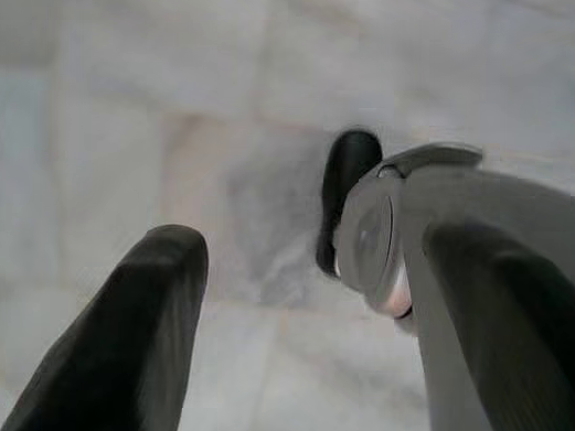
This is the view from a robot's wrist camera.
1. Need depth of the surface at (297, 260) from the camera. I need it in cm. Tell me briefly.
The z-distance from the camera to the surface at (297, 260) is 60 centimeters.
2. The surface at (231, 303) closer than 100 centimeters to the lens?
Yes
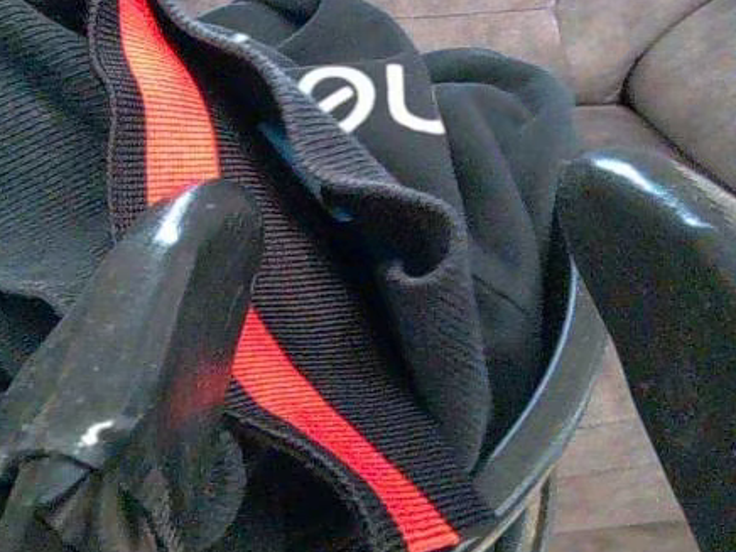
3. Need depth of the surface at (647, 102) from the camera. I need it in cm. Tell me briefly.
The z-distance from the camera to the surface at (647, 102) is 90 centimeters.
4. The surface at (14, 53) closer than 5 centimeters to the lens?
No
